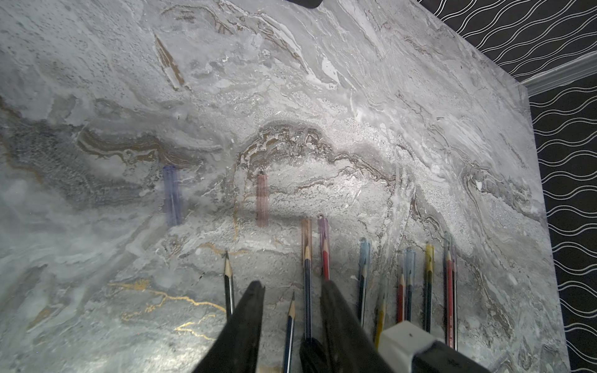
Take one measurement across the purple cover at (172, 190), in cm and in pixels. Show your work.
Real size ≈ 4.8 cm
Edge pixels: (171, 164), (174, 225)
Size in pixels = √((174 − 171)² + (225 − 164)²) = 61 px
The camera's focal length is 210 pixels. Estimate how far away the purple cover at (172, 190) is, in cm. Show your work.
Distance from the camera = focal length × real size / size in pixels = 210 × 4.8 / 61 = 16.5 cm
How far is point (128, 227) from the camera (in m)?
0.159
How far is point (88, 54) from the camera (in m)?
0.164
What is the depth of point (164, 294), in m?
0.162
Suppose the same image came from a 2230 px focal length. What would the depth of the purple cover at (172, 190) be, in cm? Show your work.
Distance from the camera = focal length × real size / size in pixels = 2230 × 4.8 / 61 = 175.5 cm
